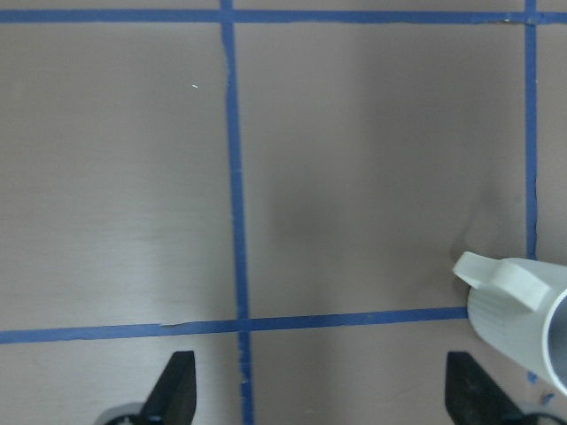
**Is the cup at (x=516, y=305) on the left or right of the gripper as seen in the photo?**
right

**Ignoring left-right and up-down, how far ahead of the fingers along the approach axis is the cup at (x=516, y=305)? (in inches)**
4.4

